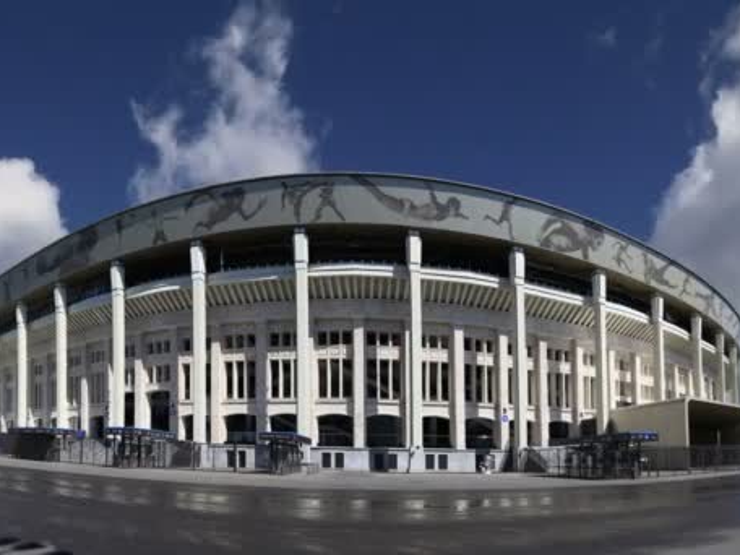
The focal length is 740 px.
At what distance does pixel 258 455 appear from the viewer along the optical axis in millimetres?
52939

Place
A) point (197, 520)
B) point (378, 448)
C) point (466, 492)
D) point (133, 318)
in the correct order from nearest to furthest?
point (197, 520) < point (466, 492) < point (378, 448) < point (133, 318)

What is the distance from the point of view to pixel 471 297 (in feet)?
197

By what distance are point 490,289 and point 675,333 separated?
1131 inches

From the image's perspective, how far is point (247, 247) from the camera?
61.9m

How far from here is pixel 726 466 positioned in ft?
208

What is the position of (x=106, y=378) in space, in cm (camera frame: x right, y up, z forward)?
(-2454, -944, 6734)

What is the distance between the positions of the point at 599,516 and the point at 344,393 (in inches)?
1429

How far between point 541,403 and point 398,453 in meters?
15.8

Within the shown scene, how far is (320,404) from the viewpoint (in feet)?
186

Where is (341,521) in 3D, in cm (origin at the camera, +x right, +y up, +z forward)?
(-78, -666, 2006)

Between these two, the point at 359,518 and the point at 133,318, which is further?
the point at 133,318

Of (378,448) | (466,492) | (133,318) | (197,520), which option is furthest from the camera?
(133,318)

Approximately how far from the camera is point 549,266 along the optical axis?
67665 mm

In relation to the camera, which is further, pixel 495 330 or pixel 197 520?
pixel 495 330

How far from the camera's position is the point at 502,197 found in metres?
60.0

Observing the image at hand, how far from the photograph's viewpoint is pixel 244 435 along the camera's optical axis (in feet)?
189

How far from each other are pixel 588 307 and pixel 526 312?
6.44m

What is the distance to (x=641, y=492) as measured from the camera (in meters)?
33.6

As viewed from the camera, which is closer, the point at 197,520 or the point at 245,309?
the point at 197,520

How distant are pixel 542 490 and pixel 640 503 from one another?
337 inches

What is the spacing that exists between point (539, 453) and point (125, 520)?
43.0 m

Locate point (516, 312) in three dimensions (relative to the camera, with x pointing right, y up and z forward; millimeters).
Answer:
(11637, -2772, 59139)
